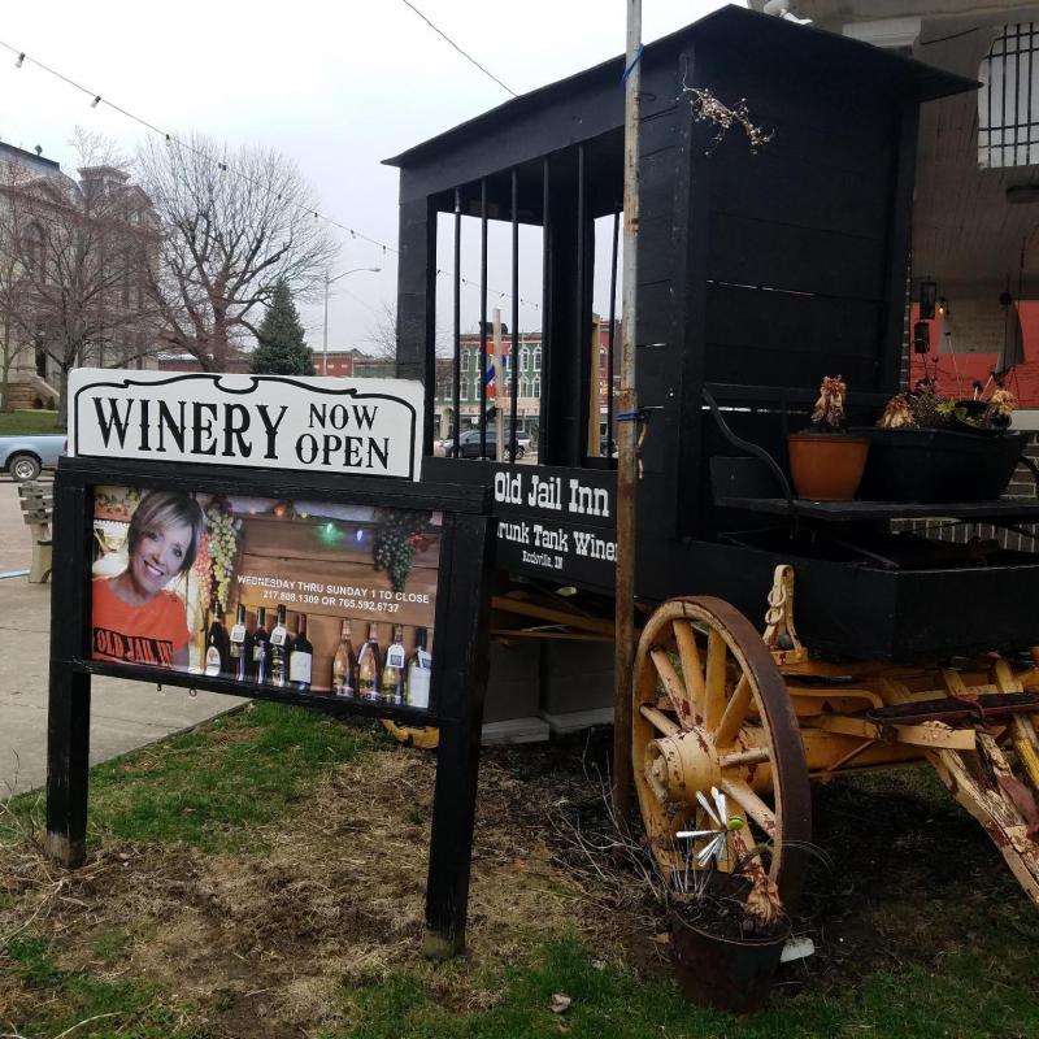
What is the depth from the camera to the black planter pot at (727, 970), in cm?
272.1
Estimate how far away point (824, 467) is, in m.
3.248
